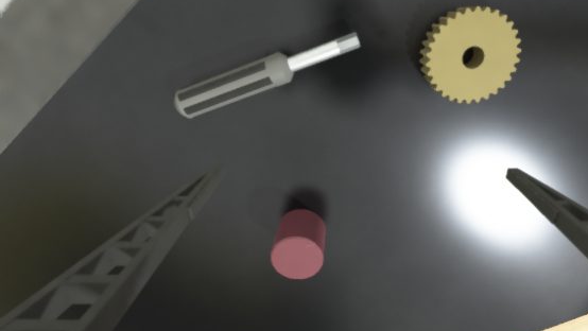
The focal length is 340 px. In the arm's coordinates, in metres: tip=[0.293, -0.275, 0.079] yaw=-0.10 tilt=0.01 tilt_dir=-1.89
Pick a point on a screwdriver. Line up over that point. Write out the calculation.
Screwdriver: at (254, 77)
Spot straight below the gripper: (357, 117)
Offset right in the image ≈ -0.050 m
Offset up in the image ≈ 0.023 m
Image right, in the arm's axes = (cos(yaw), sin(yaw)) = (cos(-0.10), sin(-0.10)) = (0.995, -0.100)
Image up, in the arm's axes = (-sin(yaw), cos(yaw)) = (0.100, 0.995)
Move = offset right * image right + offset up * image up = -0.050 * (0.995, -0.100) + 0.023 * (0.100, 0.995) = (-0.047, 0.028) m
New position = tip + move = (0.293, -0.275) + (-0.047, 0.028) = (0.246, -0.247) m
Length of the move = sqrt((-0.047)^2 + 0.028^2) = 0.055 m
Lined up before the move (within 0.02 m)? 0.055 >= 0.02, so no
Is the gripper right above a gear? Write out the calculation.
Gear: at (484, 59)
Spot straight below the gripper: (357, 117)
Offset right in the image ≈ 0.058 m
Offset up in the image ≈ 0.032 m
Image right, in the arm's axes = (cos(yaw), sin(yaw)) = (cos(-0.10), sin(-0.10)) = (0.995, -0.100)
Image up, in the arm's axes = (-sin(yaw), cos(yaw)) = (0.100, 0.995)
Move = offset right * image right + offset up * image up = 0.058 * (0.995, -0.100) + 0.032 * (0.100, 0.995) = (0.061, 0.026) m
New position = tip + move = (0.293, -0.275) + (0.061, 0.026) = (0.354, -0.249) m
Length of the move = sqrt(0.061^2 + 0.026^2) = 0.066 m
Lined up (within 0.02 m)? 0.066 >= 0.02, so no
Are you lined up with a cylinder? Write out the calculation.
Cylinder: at (298, 244)
Spot straight below the gripper: (357, 117)
Offset right in the image ≈ -0.030 m
Offset up in the image ≈ -0.062 m
Image right, in the arm's axes = (cos(yaw), sin(yaw)) = (cos(-0.10), sin(-0.10)) = (0.995, -0.100)
Image up, in the arm's axes = (-sin(yaw), cos(yaw)) = (0.100, 0.995)
Move = offset right * image right + offset up * image up = -0.030 * (0.995, -0.100) + (-0.062) * (0.100, 0.995) = (-0.036, -0.059) m
New position = tip + move = (0.293, -0.275) + (-0.036, -0.059) = (0.257, -0.334) m
Length of the move = sqrt((-0.036)^2 + (-0.059)^2) = 0.069 m
Lined up (within 0.02 m)? 0.069 >= 0.02, so no
